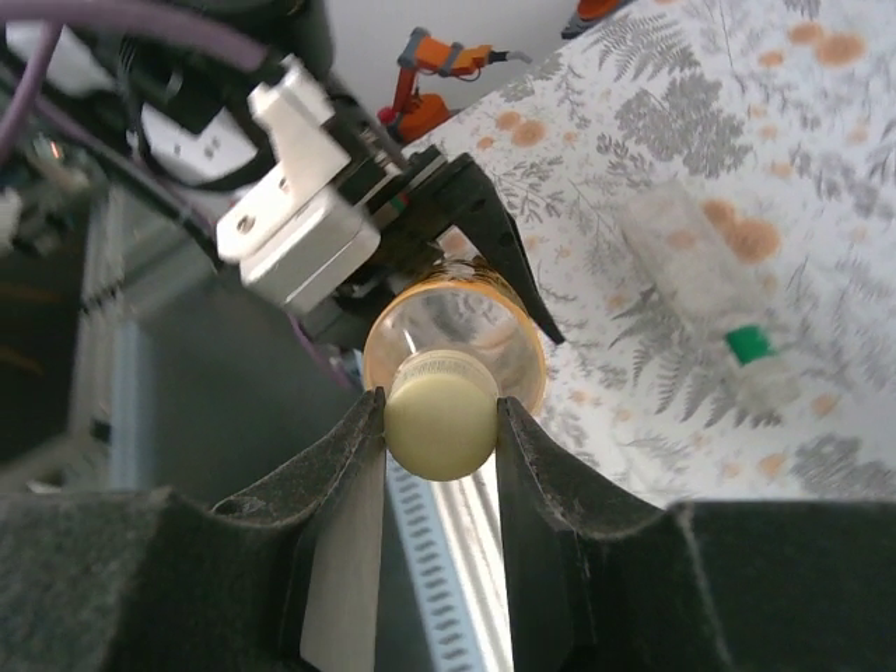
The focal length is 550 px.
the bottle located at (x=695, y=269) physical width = 6.1 centimetres
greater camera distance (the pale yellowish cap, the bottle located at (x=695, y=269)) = the bottle
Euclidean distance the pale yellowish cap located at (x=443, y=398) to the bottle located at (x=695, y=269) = 40.1 centimetres
